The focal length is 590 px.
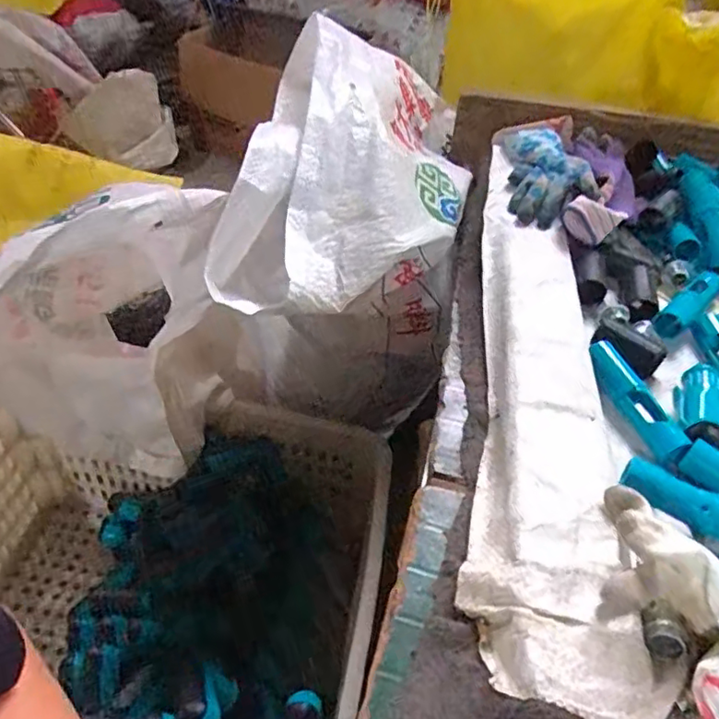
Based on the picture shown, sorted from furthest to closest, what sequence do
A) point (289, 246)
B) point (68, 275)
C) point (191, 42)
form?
point (191, 42), point (68, 275), point (289, 246)

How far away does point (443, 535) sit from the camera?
1.398ft

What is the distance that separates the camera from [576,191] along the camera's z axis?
67.5 centimetres

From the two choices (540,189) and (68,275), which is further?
(68,275)

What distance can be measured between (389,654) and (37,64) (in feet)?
6.295

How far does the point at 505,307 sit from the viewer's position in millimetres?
573

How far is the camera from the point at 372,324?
2.438ft

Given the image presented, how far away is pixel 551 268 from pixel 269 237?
0.988 ft

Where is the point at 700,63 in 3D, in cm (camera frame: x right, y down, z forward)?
(46.8, -40.7, 80.4)

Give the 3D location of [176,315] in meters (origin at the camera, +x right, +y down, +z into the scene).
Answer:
(-0.236, -0.057, 0.764)

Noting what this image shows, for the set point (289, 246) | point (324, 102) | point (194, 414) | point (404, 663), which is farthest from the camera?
point (194, 414)

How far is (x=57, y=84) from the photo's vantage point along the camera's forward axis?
1732 millimetres

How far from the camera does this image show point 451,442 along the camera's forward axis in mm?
491

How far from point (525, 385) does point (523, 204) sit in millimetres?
292

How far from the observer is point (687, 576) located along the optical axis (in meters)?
0.328

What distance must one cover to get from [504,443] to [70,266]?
0.709 m

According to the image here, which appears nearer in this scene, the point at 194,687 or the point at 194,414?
the point at 194,687

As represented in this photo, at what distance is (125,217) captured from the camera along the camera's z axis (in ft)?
2.138

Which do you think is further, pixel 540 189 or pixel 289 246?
pixel 540 189

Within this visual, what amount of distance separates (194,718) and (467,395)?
39.7 centimetres

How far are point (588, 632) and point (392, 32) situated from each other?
2.424 metres

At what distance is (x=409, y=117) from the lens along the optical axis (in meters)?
0.795

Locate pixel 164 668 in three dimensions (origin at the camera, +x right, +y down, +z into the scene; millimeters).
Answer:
(-208, 330, 636)
